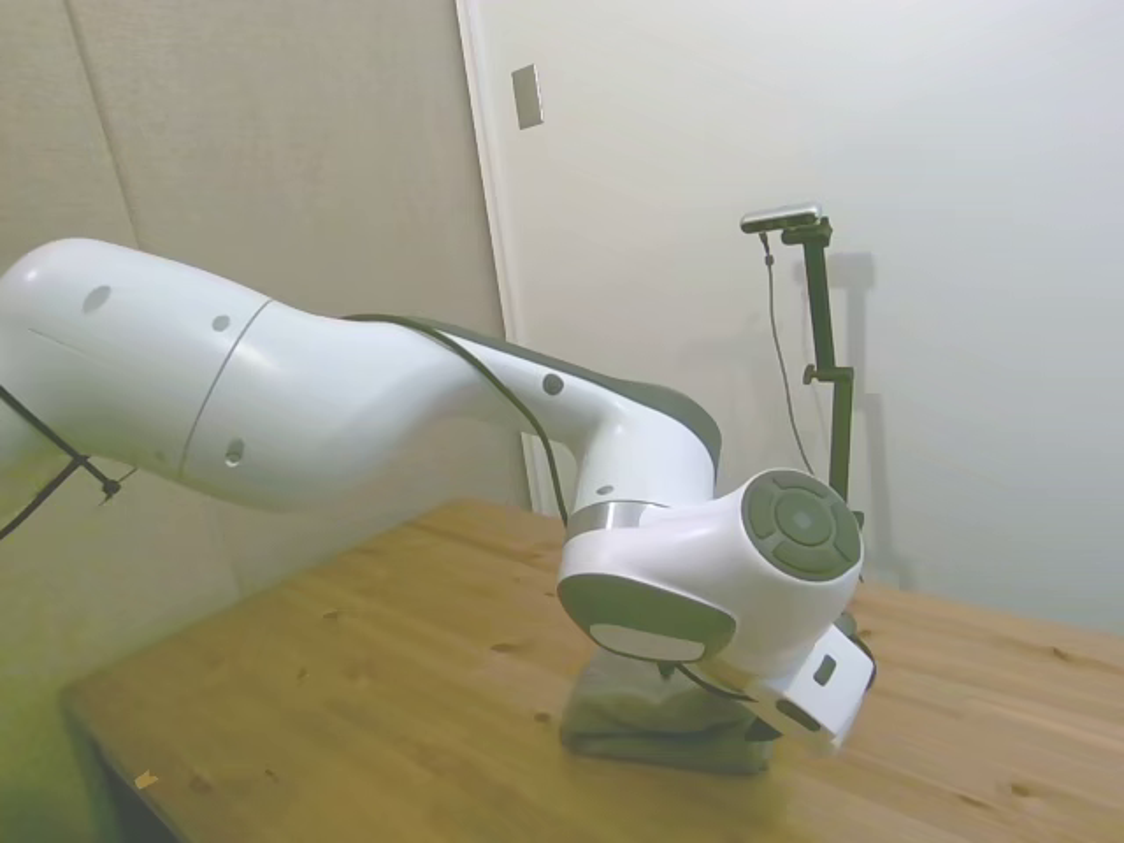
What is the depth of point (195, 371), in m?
0.323
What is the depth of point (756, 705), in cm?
54.4
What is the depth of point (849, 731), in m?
0.488
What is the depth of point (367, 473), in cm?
37.0
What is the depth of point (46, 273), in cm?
31.7
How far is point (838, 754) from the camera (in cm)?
49.8
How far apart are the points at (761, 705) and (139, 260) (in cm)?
51.0
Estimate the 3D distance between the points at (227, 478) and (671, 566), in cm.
23.9
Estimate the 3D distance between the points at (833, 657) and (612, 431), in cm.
22.1
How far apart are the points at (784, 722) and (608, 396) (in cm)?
29.2
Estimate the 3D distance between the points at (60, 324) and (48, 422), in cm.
4.6
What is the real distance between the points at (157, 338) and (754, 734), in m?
0.554
